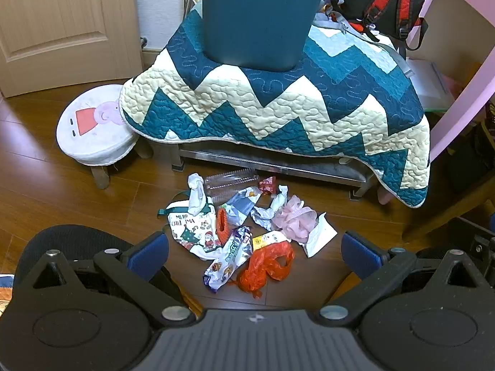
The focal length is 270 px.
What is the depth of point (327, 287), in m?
0.66
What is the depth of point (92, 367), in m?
0.04
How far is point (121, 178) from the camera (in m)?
0.75
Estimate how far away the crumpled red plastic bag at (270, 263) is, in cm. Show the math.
Real span ≈ 16.3 cm
Opposite edges: (238, 286), (293, 248)
Span in pixels = √((293 - 238)² + (286 - 248)²) = 67 px
Depth = focal length × real span / span in pixels = 270 × 16.3 / 67 = 65.7 cm
